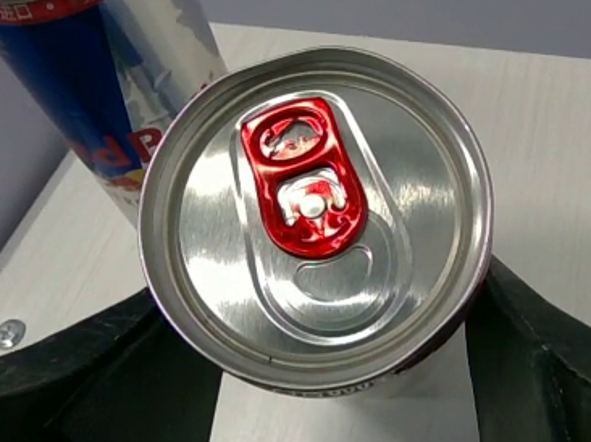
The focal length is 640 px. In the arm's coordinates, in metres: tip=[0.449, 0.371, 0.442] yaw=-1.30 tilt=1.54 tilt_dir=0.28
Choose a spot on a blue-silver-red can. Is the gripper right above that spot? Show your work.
Blue-silver-red can: at (317, 216)
Where the gripper would land: (347, 259)
Offset right in the picture ≈ 0.002 m
Offset up in the picture ≈ -0.017 m (as if seen from straight overhead; perspective puts the point's pixel above the landing spot)
Picture right, in the arm's axes = (cos(yaw), sin(yaw)) = (cos(-1.30), sin(-1.30)) = (0.267, -0.964)
Picture up, in the arm's axes = (-sin(yaw), cos(yaw)) = (0.964, 0.267)
Move = offset right × picture right + offset up × picture up = 0.002 × (0.267, -0.964) + (-0.017) × (0.964, 0.267) = (-0.016, -0.006) m
Target = tip + move = (0.449, 0.371) + (-0.016, -0.006) = (0.433, 0.365) m
Distance to move = √((-0.016)² + (-0.006)²) = 0.017 m
Lined up (within 0.02 m)? 0.017 < 0.02, so yes
